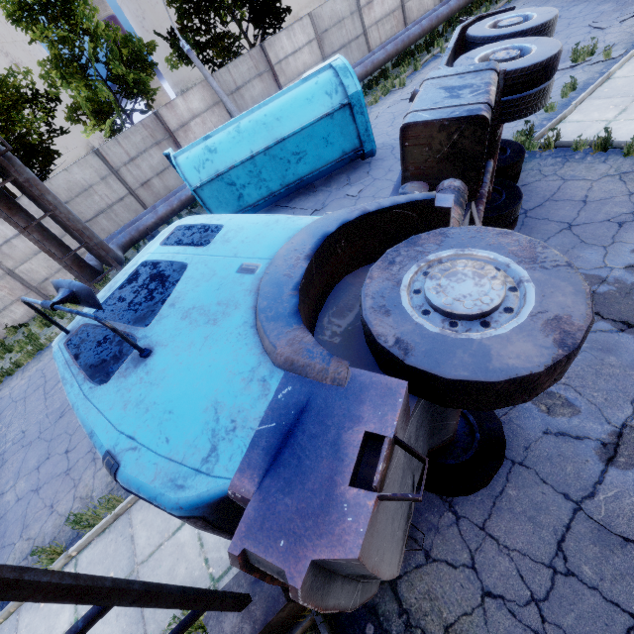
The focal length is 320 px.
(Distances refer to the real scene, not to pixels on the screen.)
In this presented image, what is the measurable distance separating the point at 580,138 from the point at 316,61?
47.0 feet

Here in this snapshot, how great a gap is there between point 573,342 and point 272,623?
3.65 metres

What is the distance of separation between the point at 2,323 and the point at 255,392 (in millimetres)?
17543

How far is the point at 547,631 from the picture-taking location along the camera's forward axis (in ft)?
8.86

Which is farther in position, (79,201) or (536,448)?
(79,201)

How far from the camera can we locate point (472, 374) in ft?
5.18

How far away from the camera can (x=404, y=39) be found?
48.7 feet

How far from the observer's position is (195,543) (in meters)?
4.44

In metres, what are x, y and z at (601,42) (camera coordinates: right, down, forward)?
(8.29, -8.00, 9.23)

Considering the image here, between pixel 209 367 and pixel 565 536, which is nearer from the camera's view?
pixel 209 367

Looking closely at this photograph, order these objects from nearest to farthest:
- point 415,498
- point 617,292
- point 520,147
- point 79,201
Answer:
point 415,498, point 617,292, point 520,147, point 79,201

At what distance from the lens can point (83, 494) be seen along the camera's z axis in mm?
5898

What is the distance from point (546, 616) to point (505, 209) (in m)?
5.28

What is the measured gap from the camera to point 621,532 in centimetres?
287

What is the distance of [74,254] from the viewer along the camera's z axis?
9.94 meters

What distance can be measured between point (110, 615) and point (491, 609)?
15.7 feet

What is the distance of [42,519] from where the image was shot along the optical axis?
5.92m

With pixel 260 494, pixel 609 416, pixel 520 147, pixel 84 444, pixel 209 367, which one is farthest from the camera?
pixel 84 444

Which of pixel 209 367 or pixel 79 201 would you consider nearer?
pixel 209 367

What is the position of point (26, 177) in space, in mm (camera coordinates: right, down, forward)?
(-7853, -3759, 8562)

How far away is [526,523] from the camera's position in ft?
10.5

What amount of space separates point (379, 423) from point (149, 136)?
1627cm

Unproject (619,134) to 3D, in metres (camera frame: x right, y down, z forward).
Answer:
(6.08, -3.67, 6.37)
